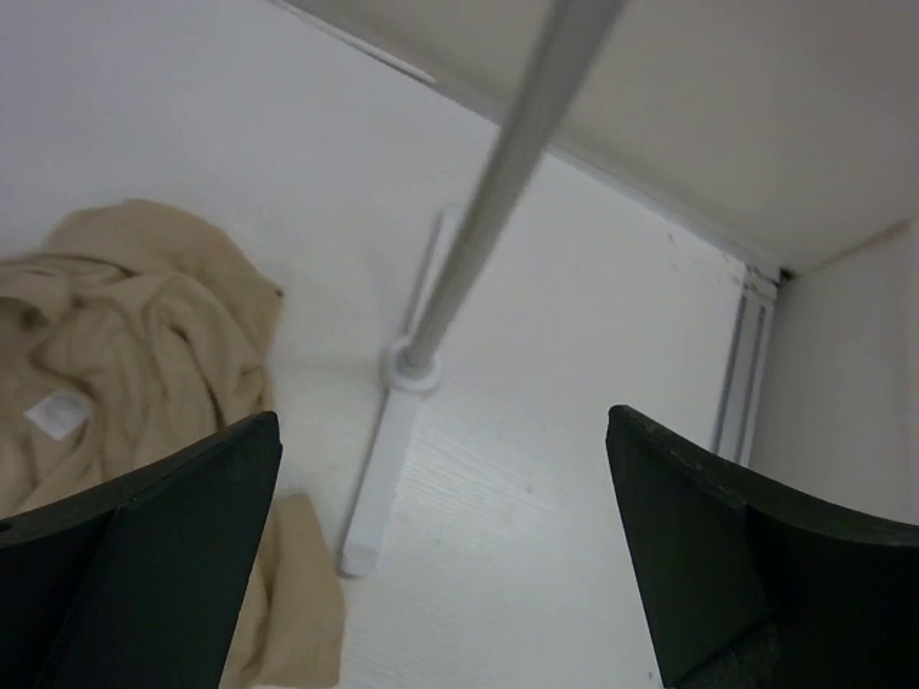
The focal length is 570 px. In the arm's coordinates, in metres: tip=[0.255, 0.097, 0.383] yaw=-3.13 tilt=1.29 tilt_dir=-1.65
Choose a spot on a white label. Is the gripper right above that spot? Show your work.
White label: pixel (59, 415)
Spot straight below the gripper: (338, 537)
Offset right in the image ≈ -0.218 m
Offset up in the image ≈ 0.083 m
Image right, in the arm's axes = (cos(yaw), sin(yaw)) = (cos(-3.13), sin(-3.13)) = (-1.000, -0.012)
Image up, in the arm's axes = (-sin(yaw), cos(yaw)) = (0.012, -1.000)
Move = offset right × image right + offset up × image up = -0.218 × (-1.000, -0.012) + 0.083 × (0.012, -1.000) = (0.219, -0.080) m
New position = tip + move = (0.255, 0.097) + (0.219, -0.080) = (0.474, 0.017) m
Length of the move = √(0.219² + (-0.080)²) = 0.233 m
Lined up (within 0.02 m)? 0.233 ≥ 0.02, so no
